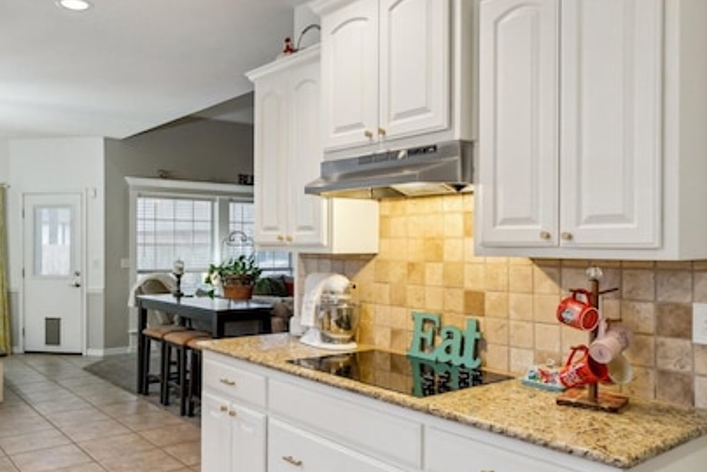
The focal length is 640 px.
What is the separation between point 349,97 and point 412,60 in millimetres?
341

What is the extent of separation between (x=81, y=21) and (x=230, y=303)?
89.2 inches

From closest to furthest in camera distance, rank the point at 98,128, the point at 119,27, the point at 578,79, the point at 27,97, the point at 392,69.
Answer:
the point at 578,79, the point at 392,69, the point at 119,27, the point at 27,97, the point at 98,128

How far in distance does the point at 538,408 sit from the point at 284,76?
75.2 inches

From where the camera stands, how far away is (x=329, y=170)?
2610 mm

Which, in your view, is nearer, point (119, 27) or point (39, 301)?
point (119, 27)

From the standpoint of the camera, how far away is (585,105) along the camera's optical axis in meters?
1.91

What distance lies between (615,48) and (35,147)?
703 centimetres

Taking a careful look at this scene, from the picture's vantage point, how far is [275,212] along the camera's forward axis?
3.13 m

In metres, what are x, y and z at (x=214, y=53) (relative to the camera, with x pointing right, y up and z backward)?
(-0.93, 1.21, -4.19)

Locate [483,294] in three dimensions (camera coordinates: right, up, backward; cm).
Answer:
(50, -23, -251)

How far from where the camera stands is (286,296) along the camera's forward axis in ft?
20.7

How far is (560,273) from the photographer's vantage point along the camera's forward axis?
89.9 inches

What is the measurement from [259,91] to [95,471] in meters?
2.40

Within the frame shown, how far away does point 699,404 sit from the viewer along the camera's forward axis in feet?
6.43

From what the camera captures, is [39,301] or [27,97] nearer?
[27,97]

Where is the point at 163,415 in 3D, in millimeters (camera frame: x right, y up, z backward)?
(-1469, -1383, -4829)

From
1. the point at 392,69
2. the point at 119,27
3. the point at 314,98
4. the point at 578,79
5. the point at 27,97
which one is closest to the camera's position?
the point at 578,79

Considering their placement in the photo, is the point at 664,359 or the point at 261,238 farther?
the point at 261,238

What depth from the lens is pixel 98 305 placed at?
7.24 m

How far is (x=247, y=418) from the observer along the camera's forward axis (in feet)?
8.78

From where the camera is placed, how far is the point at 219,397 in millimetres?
2855

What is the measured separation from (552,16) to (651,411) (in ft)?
3.95
